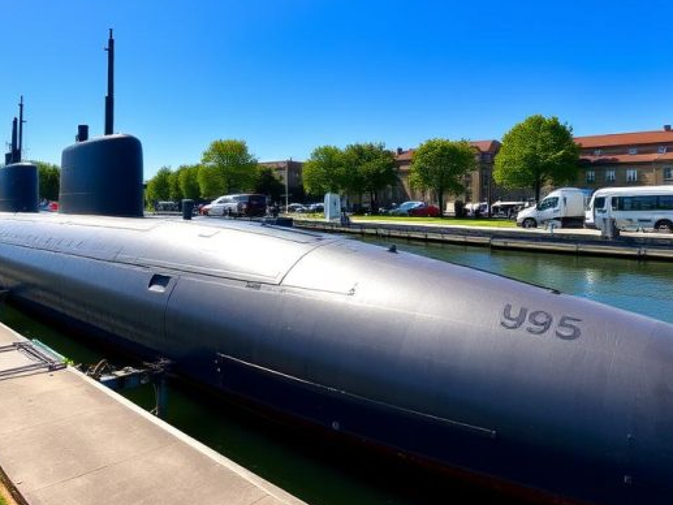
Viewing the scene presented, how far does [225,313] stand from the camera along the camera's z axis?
20.8 ft

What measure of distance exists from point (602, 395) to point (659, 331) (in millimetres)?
1000

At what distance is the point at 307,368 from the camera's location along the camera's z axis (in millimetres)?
5418

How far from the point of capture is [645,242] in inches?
969

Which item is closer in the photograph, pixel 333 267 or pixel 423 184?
pixel 333 267

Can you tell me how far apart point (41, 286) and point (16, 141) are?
19.2 meters

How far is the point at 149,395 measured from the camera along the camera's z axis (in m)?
7.74

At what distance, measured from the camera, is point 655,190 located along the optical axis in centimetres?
3098

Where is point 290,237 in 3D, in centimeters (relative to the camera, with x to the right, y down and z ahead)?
(-63, -22, 717)

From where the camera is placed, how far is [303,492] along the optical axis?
5.45 m

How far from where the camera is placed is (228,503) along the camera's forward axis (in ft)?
12.6

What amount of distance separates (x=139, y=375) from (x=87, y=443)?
193cm

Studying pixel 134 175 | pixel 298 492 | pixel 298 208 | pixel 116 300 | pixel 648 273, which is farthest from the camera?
pixel 298 208

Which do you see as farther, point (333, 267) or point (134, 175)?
point (134, 175)

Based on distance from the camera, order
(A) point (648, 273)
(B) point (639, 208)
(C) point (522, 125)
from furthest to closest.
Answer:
(C) point (522, 125), (B) point (639, 208), (A) point (648, 273)

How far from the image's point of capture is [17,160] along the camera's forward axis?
25.4m

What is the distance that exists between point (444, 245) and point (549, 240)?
6.71 meters

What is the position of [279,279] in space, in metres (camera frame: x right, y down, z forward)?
(-0.67, 0.28, 6.14)

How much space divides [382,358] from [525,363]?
46.9 inches

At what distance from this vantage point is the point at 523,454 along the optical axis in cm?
431

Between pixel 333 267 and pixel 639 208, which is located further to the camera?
pixel 639 208

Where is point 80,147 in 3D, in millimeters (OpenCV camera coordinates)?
(-6321, -2584, 12790)

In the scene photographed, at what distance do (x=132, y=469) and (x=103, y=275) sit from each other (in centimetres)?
492
